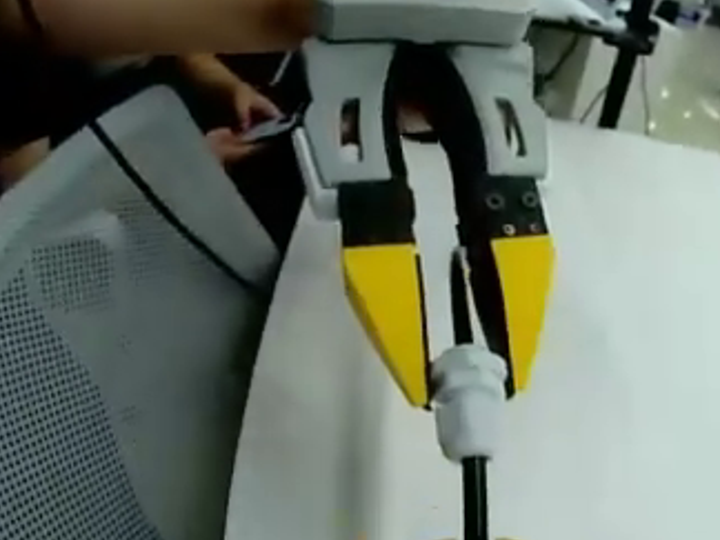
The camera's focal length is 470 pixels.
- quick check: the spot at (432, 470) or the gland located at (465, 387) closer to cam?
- Closer: the gland located at (465, 387)
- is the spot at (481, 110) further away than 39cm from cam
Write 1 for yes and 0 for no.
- 0
